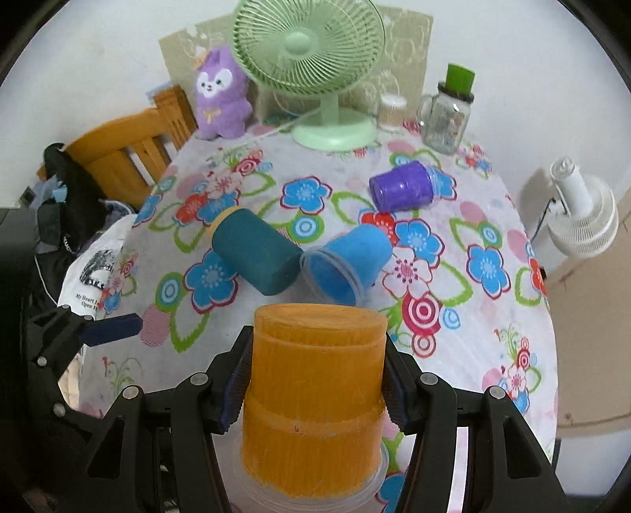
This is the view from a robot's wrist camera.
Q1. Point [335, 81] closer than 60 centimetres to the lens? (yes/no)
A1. yes

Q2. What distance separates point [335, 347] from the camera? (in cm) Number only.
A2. 7.5

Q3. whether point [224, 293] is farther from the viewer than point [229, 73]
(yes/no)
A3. no

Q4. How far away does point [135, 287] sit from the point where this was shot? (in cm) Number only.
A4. 29.5

